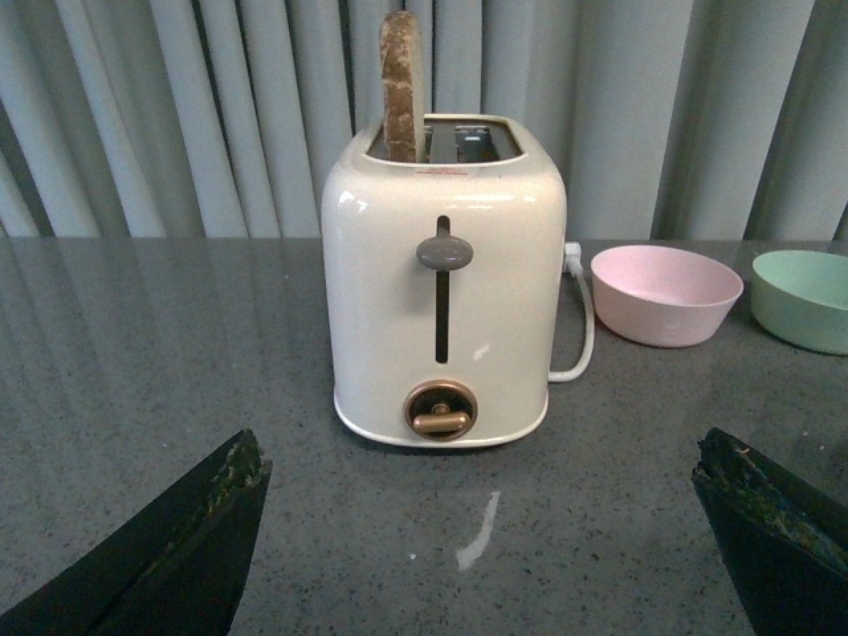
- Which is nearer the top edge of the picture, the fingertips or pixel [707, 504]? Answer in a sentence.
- The fingertips are closer to the top edge than pixel [707, 504].
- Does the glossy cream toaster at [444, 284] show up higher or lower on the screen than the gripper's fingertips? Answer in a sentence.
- In the image, the glossy cream toaster at [444, 284] appears higher than the gripper's fingertips.
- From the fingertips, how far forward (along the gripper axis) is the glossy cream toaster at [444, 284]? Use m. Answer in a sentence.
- Counting only the direction the gripper points, the glossy cream toaster at [444, 284] is ahead of the jaw tips by 0.139 m.
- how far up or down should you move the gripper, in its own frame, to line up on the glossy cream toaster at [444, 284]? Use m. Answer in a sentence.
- For the arm to point straight at the glossy cream toaster at [444, 284], its up/down shift in the end effector's frame is 0.034 m down.
